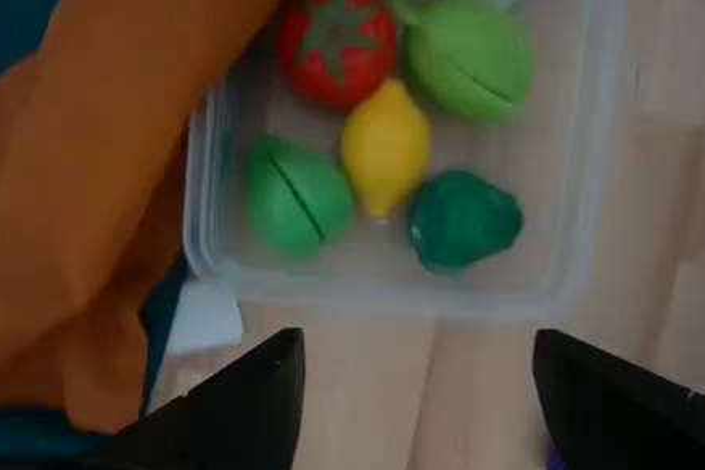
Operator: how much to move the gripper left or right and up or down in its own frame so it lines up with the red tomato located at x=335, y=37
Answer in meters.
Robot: left: 0.027, then up: 0.072
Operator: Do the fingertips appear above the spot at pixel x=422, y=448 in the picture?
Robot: yes
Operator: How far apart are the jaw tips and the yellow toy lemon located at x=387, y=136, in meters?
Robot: 0.147
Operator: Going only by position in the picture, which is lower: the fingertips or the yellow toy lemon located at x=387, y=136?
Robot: the fingertips
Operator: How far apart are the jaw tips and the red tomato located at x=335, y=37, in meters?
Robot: 0.161
